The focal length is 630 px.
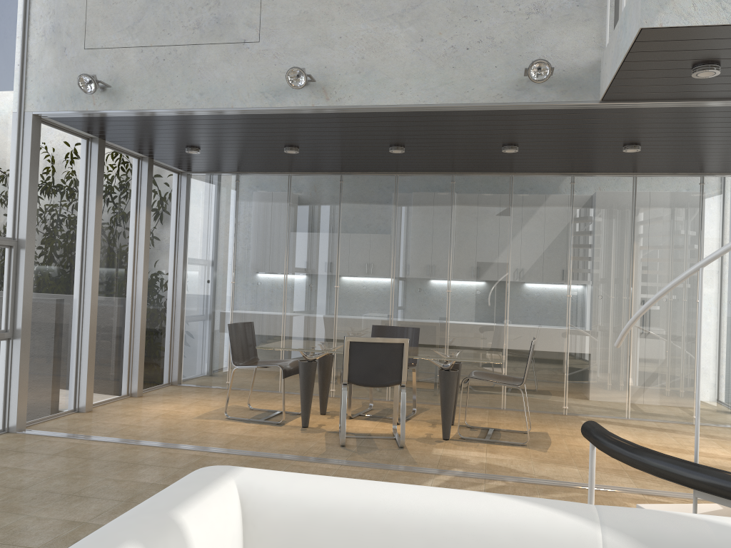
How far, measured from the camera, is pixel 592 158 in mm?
6273

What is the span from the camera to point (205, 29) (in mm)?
5040

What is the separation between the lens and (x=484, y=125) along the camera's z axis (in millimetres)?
5173

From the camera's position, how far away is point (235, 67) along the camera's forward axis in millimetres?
4978

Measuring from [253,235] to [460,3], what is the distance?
13.4 ft

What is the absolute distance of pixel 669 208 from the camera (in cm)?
688

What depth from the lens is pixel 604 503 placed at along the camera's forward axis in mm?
4087

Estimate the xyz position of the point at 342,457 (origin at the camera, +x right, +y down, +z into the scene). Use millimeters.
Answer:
(-181, 1431, 4946)

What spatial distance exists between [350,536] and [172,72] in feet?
14.1

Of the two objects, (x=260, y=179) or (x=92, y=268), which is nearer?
(x=92, y=268)

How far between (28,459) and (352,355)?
2506mm

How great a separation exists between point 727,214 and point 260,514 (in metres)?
6.54

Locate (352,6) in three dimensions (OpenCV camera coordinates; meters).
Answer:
(-0.10, -2.03, 4.80)

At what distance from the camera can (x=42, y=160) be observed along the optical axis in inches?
222

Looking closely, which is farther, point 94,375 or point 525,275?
point 525,275

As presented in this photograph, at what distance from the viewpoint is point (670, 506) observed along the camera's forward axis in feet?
9.35

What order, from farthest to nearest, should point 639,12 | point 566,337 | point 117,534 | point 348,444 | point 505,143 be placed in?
point 566,337 → point 505,143 → point 348,444 → point 639,12 → point 117,534

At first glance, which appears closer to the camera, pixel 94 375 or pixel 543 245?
pixel 94 375

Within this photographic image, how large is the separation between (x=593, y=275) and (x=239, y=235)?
4.20 m

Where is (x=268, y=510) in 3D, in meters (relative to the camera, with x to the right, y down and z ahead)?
(-0.29, 0.72, 1.93)

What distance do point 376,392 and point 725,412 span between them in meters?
3.77

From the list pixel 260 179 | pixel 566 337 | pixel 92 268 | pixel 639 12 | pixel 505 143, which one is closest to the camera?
pixel 639 12

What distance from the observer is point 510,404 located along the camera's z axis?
718 cm
